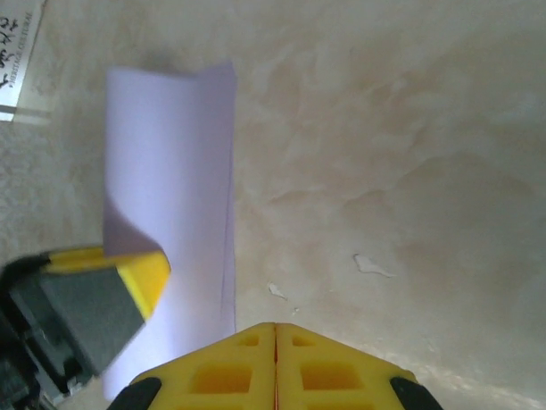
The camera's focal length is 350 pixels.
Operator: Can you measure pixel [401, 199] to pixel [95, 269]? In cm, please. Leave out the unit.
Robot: 14.9
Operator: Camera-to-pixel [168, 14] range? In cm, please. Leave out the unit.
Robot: 22.2
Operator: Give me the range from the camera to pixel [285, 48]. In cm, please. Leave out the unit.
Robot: 16.4
